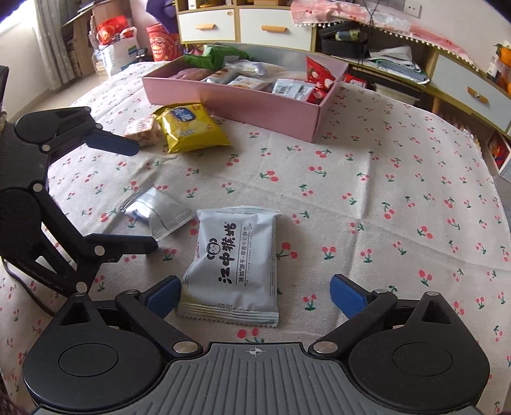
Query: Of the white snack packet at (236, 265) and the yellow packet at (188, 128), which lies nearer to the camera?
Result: The white snack packet.
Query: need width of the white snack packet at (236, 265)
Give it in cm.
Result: 5.3 cm.
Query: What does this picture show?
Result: A black robotic gripper reaches over a table with a cherry-patterned cloth, where several snack packets lie in front of an open box holding more packets.
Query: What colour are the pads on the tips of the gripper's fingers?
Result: Blue
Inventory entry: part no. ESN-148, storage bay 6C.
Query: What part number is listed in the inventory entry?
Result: ESN-148
